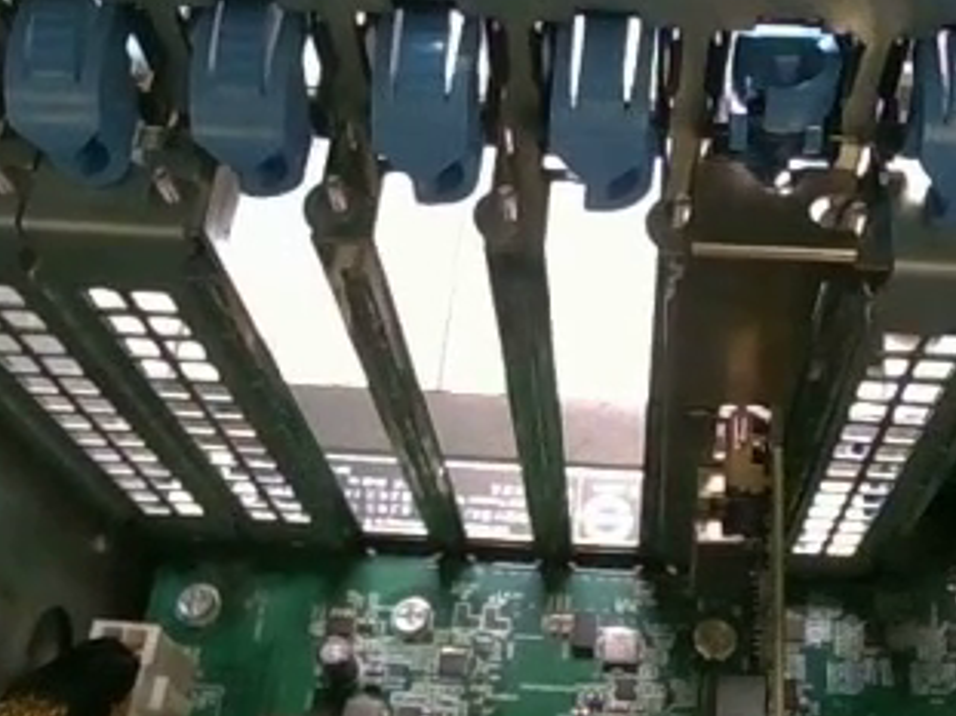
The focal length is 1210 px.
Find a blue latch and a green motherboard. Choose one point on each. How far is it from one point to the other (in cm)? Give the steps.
Blue latch: at (428, 139), depth ≈ 13.4 cm
Green motherboard: at (908, 677), depth ≈ 23.0 cm
Offset in the image plane ≈ 11.0 cm
Depth offset = 23.0 - 13.4 = 9.6 cm
Distance = √(offset in the image plane² + depth offset²) = √(11.0² + 9.6²) = 14.6 cm
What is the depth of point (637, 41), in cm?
13.3
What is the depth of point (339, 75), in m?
0.141
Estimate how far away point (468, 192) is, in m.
0.141
